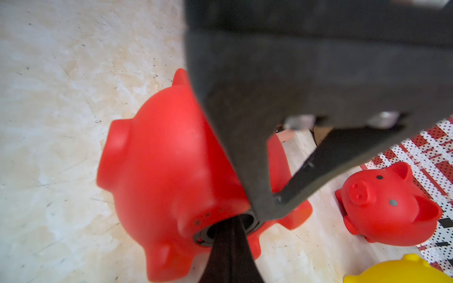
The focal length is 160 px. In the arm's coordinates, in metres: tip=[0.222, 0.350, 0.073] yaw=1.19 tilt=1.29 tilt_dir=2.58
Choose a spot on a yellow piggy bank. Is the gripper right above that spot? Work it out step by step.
Yellow piggy bank: pixel (411, 269)
Going straight down, the gripper lands at: (228, 229)
Error right in the picture ≈ 0.213 m
Error up in the picture ≈ -0.004 m
Picture right, in the arm's axes = (cos(yaw), sin(yaw)) = (cos(1.19), sin(1.19)) = (0.372, 0.928)
Picture up, in the arm's axes = (-sin(yaw), cos(yaw)) = (-0.928, 0.372)
Move = error right × picture right + error up × picture up = 0.213 × (0.372, 0.928) + (-0.004) × (-0.928, 0.372) = (0.083, 0.196) m
New position = tip + move = (0.222, 0.350) + (0.083, 0.196) = (0.305, 0.546) m
Length of the move = √(0.083² + 0.196²) = 0.213 m
Lined up (within 0.02 m)? 0.213 ≥ 0.02, so no
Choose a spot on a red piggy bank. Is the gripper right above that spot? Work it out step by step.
Red piggy bank: pixel (392, 213)
Going straight down, the gripper lands at: (228, 229)
Error right in the picture ≈ 0.248 m
Error up in the picture ≈ 0.054 m
Picture right, in the arm's axes = (cos(yaw), sin(yaw)) = (cos(1.19), sin(1.19)) = (0.372, 0.928)
Picture up, in the arm's axes = (-sin(yaw), cos(yaw)) = (-0.928, 0.372)
Move = error right × picture right + error up × picture up = 0.248 × (0.372, 0.928) + 0.054 × (-0.928, 0.372) = (0.042, 0.250) m
New position = tip + move = (0.222, 0.350) + (0.042, 0.250) = (0.264, 0.600) m
Length of the move = √(0.042² + 0.250²) = 0.254 m
Lined up (within 0.02 m)? 0.254 ≥ 0.02, so no
